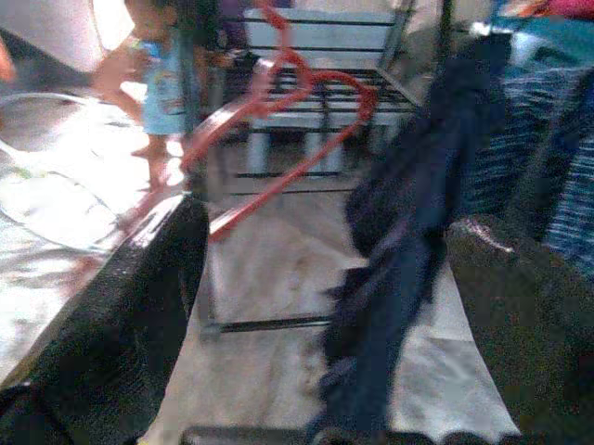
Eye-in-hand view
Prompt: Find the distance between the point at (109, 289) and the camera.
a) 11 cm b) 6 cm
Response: b) 6 cm

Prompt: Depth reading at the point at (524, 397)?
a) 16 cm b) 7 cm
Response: b) 7 cm

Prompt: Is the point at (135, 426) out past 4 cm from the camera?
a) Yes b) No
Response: a) Yes

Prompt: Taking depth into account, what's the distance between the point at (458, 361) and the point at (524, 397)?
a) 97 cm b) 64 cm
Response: a) 97 cm

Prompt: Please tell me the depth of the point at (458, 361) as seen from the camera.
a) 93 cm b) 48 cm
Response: a) 93 cm

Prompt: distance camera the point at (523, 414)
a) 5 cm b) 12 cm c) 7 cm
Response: c) 7 cm

